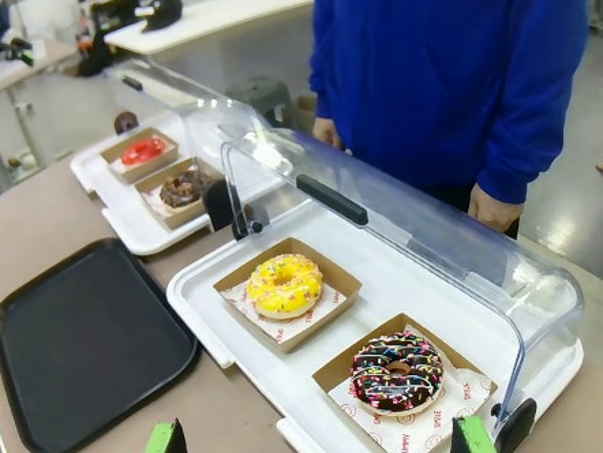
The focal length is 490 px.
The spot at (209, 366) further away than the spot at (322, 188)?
yep
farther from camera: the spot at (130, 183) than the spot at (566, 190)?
nope
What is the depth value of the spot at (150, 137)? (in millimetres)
1036 mm
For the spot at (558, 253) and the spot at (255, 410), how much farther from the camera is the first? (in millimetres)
1268 mm
